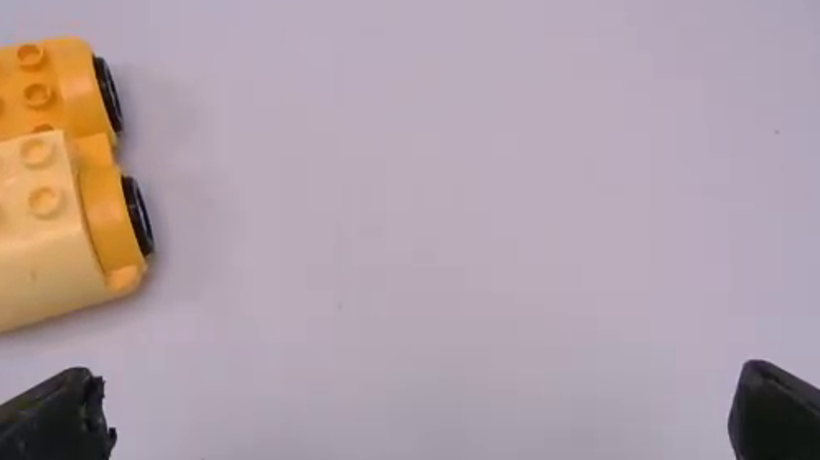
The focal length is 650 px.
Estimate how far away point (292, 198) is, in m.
0.237
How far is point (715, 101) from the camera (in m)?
0.298
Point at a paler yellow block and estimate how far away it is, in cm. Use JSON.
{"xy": [37, 233], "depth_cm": 17.7}
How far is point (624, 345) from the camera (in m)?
0.238
